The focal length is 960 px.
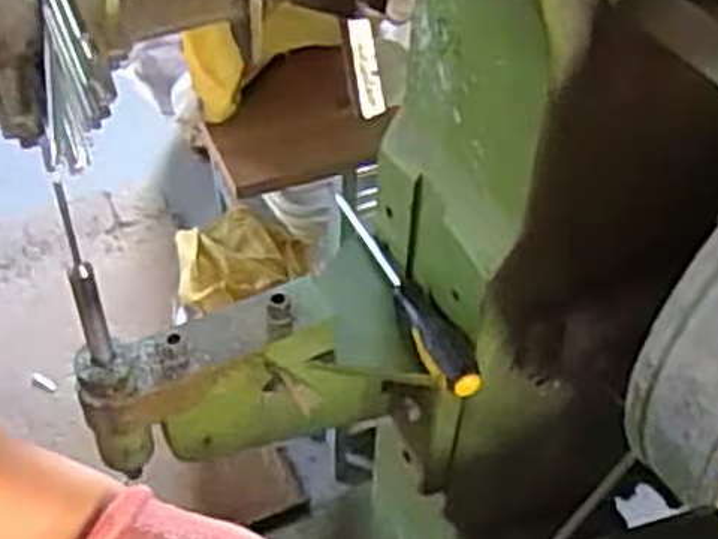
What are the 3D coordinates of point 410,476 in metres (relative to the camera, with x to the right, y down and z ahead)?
(0.081, 0.326, 1.513)

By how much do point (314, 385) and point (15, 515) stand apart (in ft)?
1.24

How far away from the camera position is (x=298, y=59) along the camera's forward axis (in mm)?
1038

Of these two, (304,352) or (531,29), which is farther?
(304,352)

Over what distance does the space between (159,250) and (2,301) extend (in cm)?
32.0

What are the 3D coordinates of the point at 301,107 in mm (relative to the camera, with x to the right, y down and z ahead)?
(-62, -174, 1027)

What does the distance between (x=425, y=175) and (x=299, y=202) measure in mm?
1001

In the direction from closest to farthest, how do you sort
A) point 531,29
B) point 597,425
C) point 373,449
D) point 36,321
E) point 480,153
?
point 531,29 < point 480,153 < point 597,425 < point 373,449 < point 36,321

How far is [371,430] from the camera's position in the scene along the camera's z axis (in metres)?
1.54

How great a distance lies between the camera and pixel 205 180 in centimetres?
211.3

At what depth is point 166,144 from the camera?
208.0 cm

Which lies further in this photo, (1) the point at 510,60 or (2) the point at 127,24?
(1) the point at 510,60

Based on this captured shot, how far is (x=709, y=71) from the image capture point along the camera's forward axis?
1.580 ft

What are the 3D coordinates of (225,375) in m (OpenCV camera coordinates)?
(-0.095, 0.075, 0.675)

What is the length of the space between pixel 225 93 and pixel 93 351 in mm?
346

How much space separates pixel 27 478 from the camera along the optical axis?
385mm

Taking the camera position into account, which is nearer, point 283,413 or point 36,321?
point 283,413

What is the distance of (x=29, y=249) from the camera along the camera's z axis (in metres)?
1.88

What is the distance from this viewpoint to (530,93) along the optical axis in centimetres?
57.2

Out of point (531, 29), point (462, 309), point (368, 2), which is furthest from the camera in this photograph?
point (462, 309)

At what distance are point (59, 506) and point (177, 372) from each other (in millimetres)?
281

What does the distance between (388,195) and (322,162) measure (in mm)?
212

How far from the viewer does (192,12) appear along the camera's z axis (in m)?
0.39
